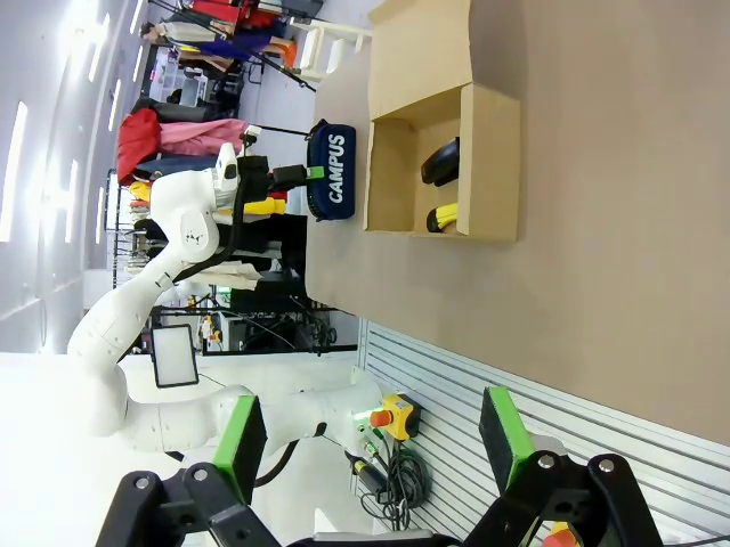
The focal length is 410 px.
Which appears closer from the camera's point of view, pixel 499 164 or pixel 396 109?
pixel 499 164

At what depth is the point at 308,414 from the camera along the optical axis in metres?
0.90

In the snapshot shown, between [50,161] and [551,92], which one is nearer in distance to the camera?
[551,92]

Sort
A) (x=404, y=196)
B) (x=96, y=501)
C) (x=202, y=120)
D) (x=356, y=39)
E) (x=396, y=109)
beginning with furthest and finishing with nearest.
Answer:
(x=356, y=39)
(x=202, y=120)
(x=96, y=501)
(x=404, y=196)
(x=396, y=109)

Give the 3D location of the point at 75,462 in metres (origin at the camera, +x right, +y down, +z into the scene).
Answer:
(-1.007, 0.625, 1.083)

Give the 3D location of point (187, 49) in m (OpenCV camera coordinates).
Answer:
(-1.979, -2.576, 3.776)

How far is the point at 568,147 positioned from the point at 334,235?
2.048 ft

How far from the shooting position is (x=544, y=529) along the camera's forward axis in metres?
0.55

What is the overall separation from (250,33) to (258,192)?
391.0cm

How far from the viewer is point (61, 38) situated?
2.65 meters

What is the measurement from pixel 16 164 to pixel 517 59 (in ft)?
11.83

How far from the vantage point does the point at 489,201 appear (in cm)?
45.6

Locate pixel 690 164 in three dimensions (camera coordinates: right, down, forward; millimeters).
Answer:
(297, -107, 284)

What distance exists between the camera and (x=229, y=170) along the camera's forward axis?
720 millimetres

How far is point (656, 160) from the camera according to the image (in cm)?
31.6

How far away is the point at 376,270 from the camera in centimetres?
78.4

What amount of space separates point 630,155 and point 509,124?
16.1 centimetres

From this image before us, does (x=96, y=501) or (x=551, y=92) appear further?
(x=96, y=501)

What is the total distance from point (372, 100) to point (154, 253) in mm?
1573

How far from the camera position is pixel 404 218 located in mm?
675

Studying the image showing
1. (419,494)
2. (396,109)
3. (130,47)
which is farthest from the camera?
(130,47)

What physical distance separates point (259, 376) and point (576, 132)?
1083 millimetres

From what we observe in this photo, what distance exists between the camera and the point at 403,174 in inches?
26.08
